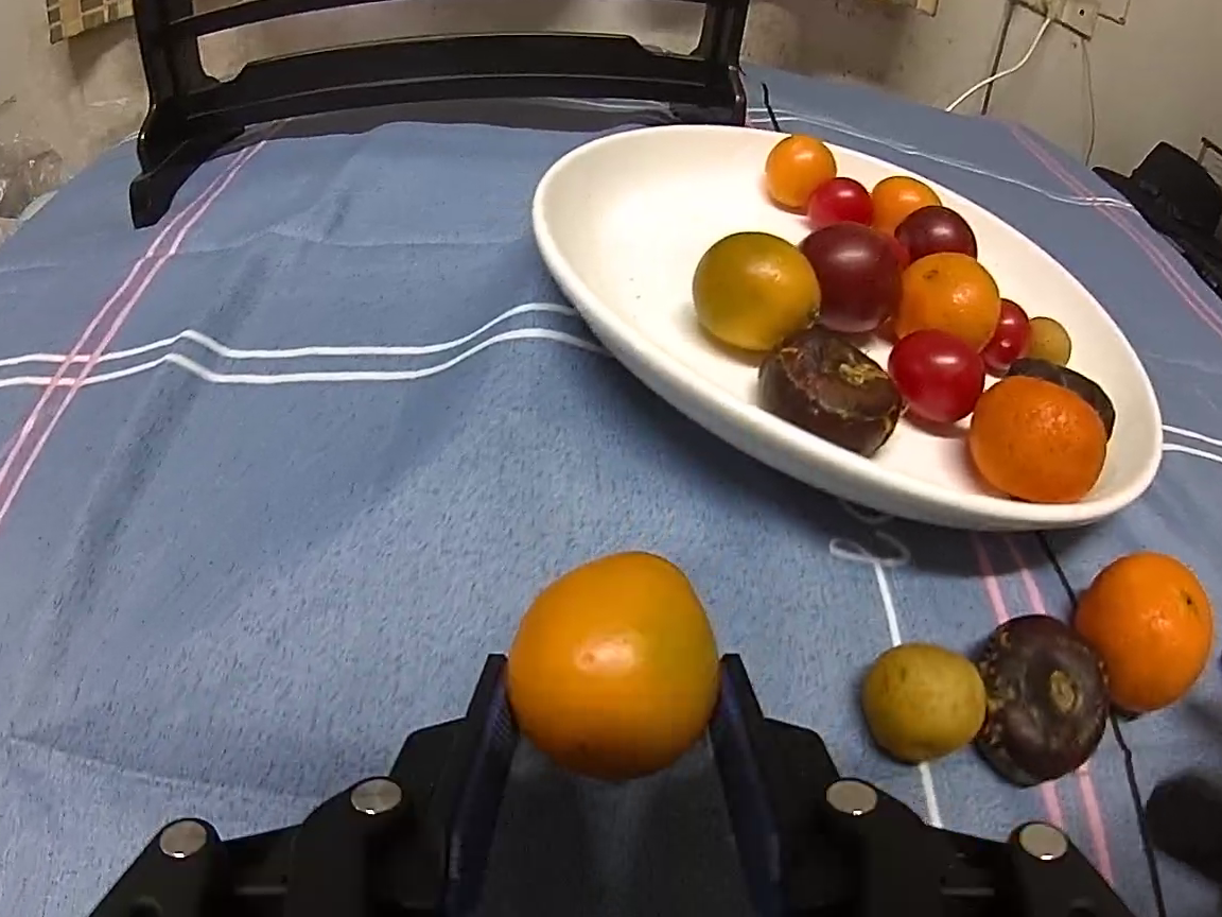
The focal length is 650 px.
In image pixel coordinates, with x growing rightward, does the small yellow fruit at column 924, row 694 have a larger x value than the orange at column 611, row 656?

yes

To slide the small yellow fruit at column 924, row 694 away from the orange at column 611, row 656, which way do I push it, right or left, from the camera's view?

right

